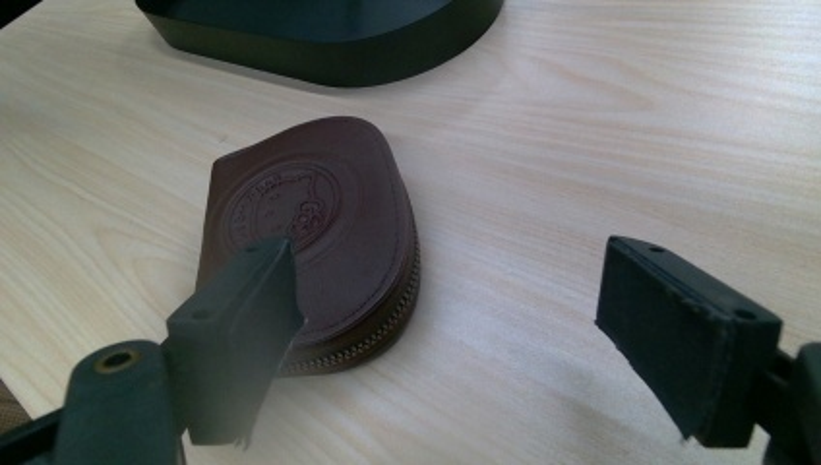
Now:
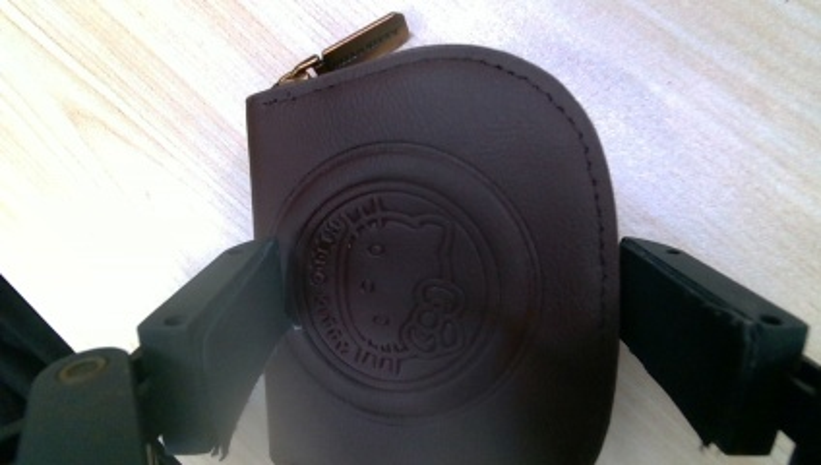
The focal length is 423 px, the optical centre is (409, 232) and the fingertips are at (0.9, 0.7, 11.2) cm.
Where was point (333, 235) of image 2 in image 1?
[250, 198]
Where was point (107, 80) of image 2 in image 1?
[128, 209]
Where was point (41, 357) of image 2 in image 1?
out of view
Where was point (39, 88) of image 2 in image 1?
[81, 223]
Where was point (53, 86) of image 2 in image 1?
[91, 220]
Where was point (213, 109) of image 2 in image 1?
[192, 205]
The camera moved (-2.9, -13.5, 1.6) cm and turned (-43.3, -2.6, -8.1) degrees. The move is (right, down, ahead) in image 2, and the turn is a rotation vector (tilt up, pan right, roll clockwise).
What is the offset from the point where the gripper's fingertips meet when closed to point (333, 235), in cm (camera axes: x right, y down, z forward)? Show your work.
In image 1: (250, 198)
Lens distortion: small
With the camera's turn undone = (250, 198) rotated by (43.3, 2.6, 8.1) degrees = (237, -269)
Disparity in y = -269 - 235 = -504 px
Pixels from centre = -269 - 232 = -501 px
Depth = (focal length * move down - pixels from centre * move ahead) / disparity = (423 * (-13.5) - (-501) * 1.6) / (-504) = (-5710.5 - (-801.6)) / (-504) = -4908.9 / (-504) = 9.7 cm
Right of the camera = (x - centre x) * depth / focal length = (333 - 409) * 9.7 / 423 = -1.7 cm
Down from the camera = (y - centre y) * depth / focal length = (235 - 232) * 9.7 / 423 = 0.1 cm
Offset = (right, down, depth) - fingertips = (-1.7, 0.1, 9.7) - (0.9, 0.7, 11.2) = (-2.6, -0.6, -1.5) cm
Would the fingertips close on that exact spot? maybe
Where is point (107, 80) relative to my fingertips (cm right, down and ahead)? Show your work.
In image 1: (128, 209)
Lens distortion: small
With the camera's turn undone = (128, 209) rotated by (43.3, 2.6, 8.1) degrees = (63, -272)
Disparity in y = -272 - 80 = -352 px
Pixels from centre = -272 - 232 = -504 px
Depth = (focal length * move down - pixels from centre * move ahead) / disparity = (423 * (-13.5) - (-504) * 1.6) / (-352) = (-5710.5 - (-806.4)) / (-352) = -4904.1 / (-352) = 13.9 cm
Right of the camera ≈ -10.1 cm
Down from the camera ≈ -5.0 cm
Offset = (right, down, depth) - fingertips = (-10.1, -5.0, 13.9) - (0.9, 0.7, 11.2) = (-11.0, -5.7, 2.7) cm
Would the fingertips close on that exact spot? no
